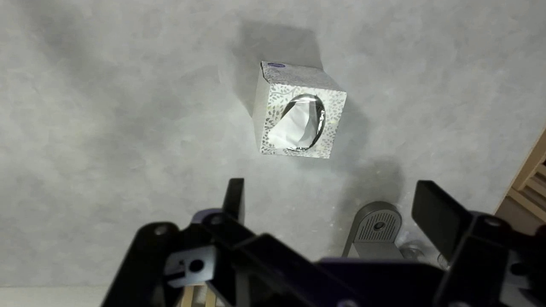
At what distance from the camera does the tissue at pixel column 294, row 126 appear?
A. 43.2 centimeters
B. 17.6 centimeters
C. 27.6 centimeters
A
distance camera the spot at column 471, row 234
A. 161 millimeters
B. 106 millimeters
B
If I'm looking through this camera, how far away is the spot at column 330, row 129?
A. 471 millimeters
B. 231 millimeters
A
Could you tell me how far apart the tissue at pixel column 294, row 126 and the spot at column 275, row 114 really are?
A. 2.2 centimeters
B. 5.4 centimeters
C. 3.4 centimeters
C
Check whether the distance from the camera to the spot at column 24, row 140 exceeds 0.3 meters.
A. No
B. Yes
B
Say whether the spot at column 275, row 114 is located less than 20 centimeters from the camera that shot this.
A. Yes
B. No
B
